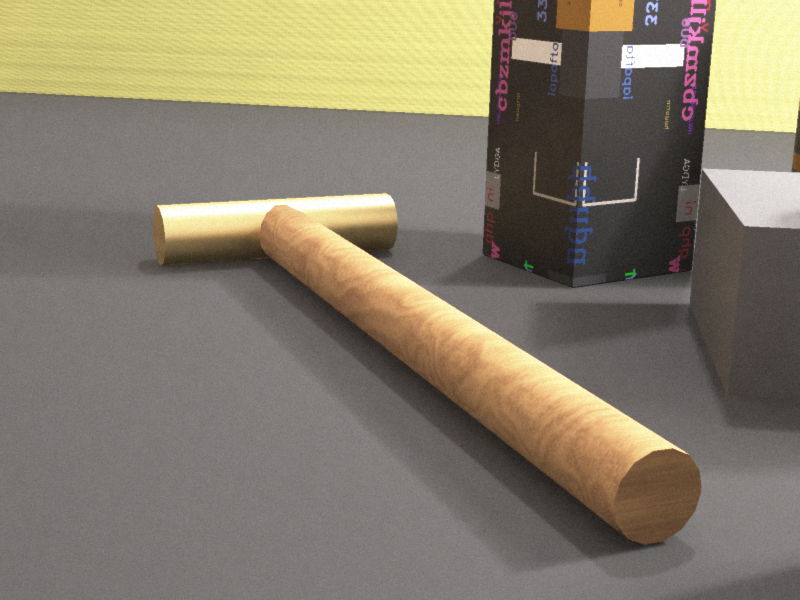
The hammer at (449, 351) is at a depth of 37.8 centimeters.
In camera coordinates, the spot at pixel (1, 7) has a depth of 117.1 centimeters.
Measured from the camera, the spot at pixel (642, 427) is 30.9 centimeters away.
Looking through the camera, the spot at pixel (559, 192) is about 53.2 centimeters away.
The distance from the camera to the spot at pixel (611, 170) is 52.8 centimeters.
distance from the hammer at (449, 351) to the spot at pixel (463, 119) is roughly 72.0 centimeters
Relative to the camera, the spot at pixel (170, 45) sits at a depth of 114.6 centimeters.
